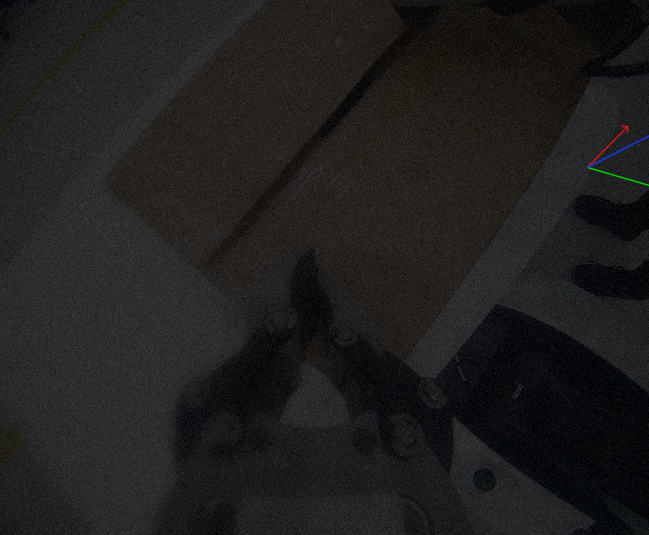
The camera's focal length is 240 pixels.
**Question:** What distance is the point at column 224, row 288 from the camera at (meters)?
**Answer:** roughly 0.156 metres

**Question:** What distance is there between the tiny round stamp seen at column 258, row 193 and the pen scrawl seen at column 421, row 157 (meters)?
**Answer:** roughly 0.108 metres

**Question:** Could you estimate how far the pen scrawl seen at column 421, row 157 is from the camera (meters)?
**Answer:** roughly 0.152 metres

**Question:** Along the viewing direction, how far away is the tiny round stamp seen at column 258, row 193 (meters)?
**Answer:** roughly 0.157 metres

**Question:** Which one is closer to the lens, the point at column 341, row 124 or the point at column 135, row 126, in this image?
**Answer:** the point at column 341, row 124

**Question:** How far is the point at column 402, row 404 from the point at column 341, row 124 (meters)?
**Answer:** roughly 0.163 metres

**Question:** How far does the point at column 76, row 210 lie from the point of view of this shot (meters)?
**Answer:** roughly 0.362 metres

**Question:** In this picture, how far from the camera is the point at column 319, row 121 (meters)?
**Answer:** roughly 0.157 metres

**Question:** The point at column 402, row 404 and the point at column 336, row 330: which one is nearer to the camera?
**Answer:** the point at column 402, row 404

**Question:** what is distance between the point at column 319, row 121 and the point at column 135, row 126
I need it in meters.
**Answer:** roughly 0.389 metres

